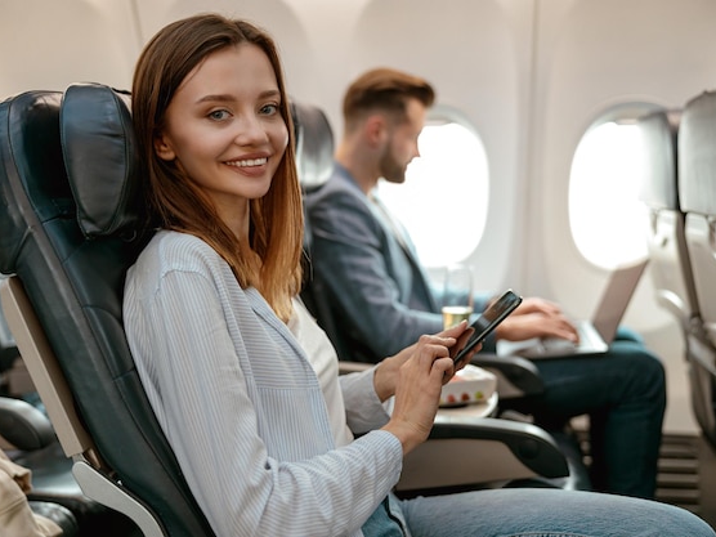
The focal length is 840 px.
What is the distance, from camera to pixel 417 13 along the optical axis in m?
3.90

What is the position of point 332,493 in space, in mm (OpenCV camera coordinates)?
(-34, 305, 1133)

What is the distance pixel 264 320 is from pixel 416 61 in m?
2.94

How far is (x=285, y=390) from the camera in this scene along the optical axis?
1219 mm

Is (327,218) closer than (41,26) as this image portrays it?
Yes

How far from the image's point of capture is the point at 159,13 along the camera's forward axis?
3.94 m

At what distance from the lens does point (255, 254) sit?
143 cm

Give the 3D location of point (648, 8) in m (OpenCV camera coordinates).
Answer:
(1.30, -1.17, 3.77)

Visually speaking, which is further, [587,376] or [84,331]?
[587,376]

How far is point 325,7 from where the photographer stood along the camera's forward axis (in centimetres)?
390

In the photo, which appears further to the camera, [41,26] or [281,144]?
[41,26]

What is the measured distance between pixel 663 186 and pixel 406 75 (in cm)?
98

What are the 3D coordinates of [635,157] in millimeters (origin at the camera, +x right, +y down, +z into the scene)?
(1329, -531, 4030)

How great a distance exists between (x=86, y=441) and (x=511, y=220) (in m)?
3.05

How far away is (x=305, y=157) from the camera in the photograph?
2323 mm

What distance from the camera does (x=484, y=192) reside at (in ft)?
13.3

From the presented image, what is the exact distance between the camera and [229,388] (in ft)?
3.59

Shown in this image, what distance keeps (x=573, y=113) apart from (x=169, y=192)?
118 inches

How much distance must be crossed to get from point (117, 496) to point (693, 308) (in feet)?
6.55

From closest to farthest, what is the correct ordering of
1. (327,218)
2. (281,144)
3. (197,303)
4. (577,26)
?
(197,303), (281,144), (327,218), (577,26)

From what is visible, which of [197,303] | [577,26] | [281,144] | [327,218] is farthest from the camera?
[577,26]

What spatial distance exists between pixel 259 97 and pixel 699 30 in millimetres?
3045

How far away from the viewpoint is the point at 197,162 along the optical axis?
1.28m
